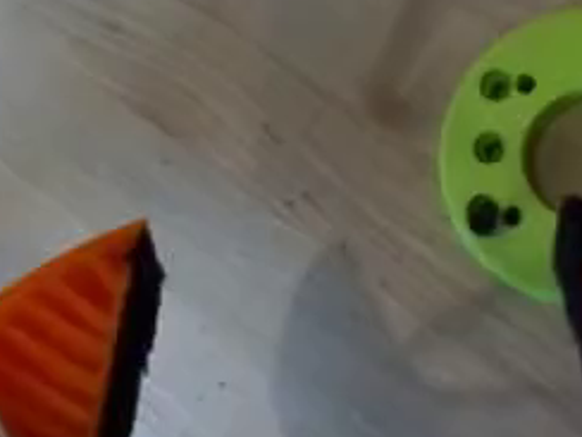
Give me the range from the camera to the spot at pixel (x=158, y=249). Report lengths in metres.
0.325 m
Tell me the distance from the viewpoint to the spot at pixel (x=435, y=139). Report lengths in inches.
11.7 in
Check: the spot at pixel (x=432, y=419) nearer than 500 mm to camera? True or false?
True
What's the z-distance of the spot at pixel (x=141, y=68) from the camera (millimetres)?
336 mm
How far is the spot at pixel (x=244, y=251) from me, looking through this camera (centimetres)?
31.5 cm
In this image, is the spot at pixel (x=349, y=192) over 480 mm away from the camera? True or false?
False
